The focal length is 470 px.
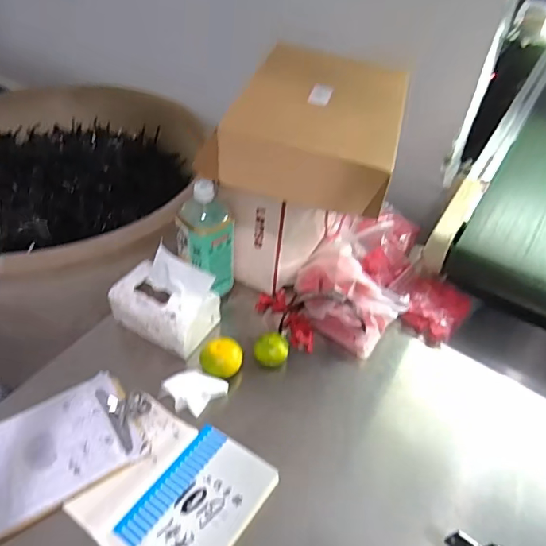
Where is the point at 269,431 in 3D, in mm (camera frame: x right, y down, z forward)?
(-5, 233, 683)

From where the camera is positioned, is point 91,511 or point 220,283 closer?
point 91,511

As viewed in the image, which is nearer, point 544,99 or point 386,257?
point 386,257

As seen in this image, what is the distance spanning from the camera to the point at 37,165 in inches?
46.44

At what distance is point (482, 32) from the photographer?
2.952 ft

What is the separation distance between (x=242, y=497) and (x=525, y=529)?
36.6 centimetres

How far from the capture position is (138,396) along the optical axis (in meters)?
0.666

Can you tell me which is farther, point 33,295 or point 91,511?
point 33,295

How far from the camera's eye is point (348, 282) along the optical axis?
0.791 m

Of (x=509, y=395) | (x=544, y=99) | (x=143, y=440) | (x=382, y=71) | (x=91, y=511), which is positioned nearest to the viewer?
(x=91, y=511)

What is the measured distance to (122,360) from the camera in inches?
29.93

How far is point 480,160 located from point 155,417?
773 mm

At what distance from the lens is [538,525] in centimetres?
59.8

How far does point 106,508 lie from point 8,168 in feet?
3.174

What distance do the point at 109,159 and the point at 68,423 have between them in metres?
0.799

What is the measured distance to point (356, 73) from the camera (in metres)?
0.813

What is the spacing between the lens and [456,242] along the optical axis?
2.709 ft

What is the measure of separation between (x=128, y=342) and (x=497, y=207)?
697 mm

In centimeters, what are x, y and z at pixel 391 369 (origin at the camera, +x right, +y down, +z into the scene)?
(18.6, 15.2, 73.2)

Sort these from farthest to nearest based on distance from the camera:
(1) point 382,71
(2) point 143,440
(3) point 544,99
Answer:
1. (3) point 544,99
2. (1) point 382,71
3. (2) point 143,440

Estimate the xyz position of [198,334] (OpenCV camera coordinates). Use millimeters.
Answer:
(-120, 99, 744)

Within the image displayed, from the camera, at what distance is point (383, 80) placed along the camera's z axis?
2.649 ft

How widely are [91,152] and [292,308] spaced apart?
2.546 feet
